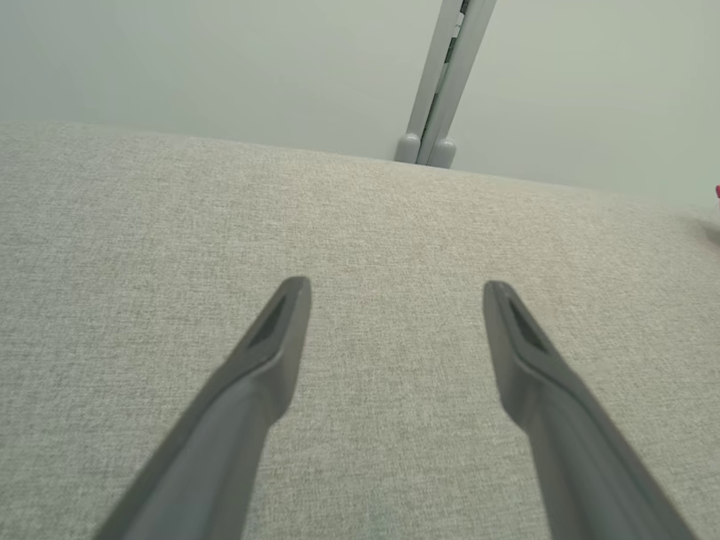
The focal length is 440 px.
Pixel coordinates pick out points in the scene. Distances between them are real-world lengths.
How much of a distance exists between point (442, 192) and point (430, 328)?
161 mm

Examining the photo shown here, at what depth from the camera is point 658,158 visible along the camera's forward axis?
0.842 m

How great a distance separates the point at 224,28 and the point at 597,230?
55.1cm

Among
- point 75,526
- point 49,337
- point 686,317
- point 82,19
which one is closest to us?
point 75,526

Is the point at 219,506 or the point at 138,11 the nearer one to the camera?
the point at 219,506

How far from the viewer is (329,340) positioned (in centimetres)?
20.6

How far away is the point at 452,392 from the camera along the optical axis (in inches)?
7.78

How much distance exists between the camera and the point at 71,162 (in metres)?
0.279

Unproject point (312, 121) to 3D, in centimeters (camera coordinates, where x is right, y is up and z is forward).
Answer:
(-7.7, 24.4, 70.8)

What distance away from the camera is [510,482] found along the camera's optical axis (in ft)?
0.565

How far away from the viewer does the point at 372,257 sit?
259mm

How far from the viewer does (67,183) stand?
0.261 metres

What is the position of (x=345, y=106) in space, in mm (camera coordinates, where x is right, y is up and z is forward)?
(-22, 267, 700)

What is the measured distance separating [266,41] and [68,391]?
0.587 metres

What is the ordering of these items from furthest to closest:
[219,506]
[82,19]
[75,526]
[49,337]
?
[82,19], [49,337], [75,526], [219,506]

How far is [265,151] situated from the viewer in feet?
1.171

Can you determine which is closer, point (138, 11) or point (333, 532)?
point (333, 532)

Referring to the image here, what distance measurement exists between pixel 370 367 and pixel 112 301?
0.121 metres

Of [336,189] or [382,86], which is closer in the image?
[336,189]

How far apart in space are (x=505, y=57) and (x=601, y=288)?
0.541m

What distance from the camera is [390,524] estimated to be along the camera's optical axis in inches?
6.04

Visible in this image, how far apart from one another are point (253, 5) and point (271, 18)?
27 millimetres

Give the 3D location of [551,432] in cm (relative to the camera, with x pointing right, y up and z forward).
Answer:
(3.1, -2.6, 6.8)
